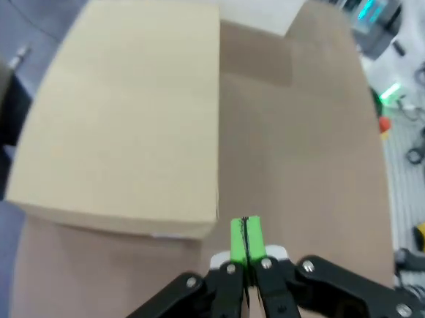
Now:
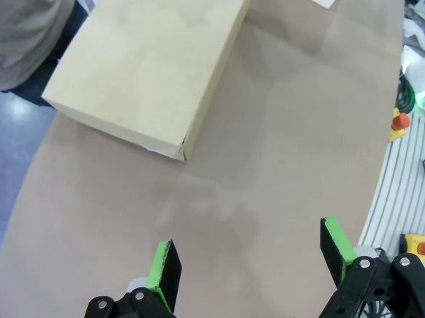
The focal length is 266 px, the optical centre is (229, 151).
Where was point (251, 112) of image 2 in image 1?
[251, 162]
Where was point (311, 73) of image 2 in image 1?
[293, 104]
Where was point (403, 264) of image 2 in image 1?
on the gripper
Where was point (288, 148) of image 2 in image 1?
[300, 187]
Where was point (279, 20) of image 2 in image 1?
[244, 59]
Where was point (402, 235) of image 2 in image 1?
[414, 227]
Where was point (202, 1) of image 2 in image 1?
[175, 48]
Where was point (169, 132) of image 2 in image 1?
[195, 209]
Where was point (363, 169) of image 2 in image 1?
[372, 182]
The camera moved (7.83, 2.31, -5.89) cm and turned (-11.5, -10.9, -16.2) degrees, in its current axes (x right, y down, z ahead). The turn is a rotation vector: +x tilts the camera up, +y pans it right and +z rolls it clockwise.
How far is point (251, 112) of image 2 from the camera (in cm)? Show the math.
Same point in image 1: (251, 162)
Lens distortion: small
With the camera's turn undone = (251, 162) rotated by (11.5, 10.9, 16.2) degrees = (307, 122)
Shift in x = 307 - 251 = 56 px
Pixels from centre = 307 - 229 = 78 px
Depth = (focal length · move right - pixels from centre · move ahead) / shift = (266 · 7.83 - 78 · (-5.89)) / 56 = (2082.78 - (-459.42)) / 56 = 2542.2 / 56 = 45.4 cm
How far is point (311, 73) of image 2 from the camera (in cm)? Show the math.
Same point in image 1: (293, 104)
Lens distortion: too large to triangulate
Depth by eye ≈ 48.9 cm
